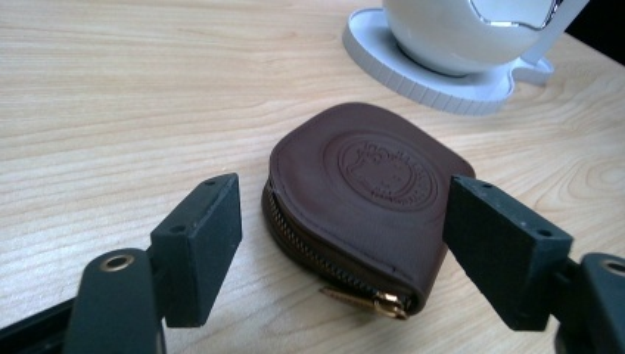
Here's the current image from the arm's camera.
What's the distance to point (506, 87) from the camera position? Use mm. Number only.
297
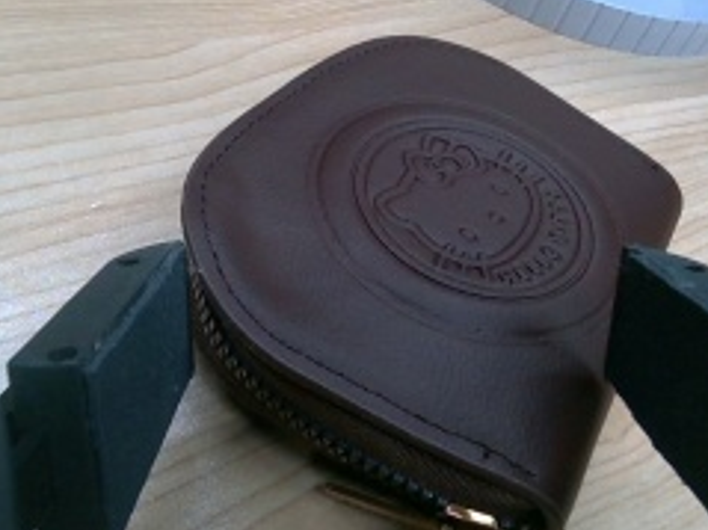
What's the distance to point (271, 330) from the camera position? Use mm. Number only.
98
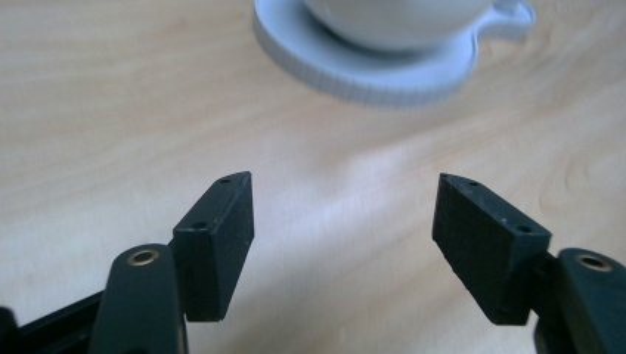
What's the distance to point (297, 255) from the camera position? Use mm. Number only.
140
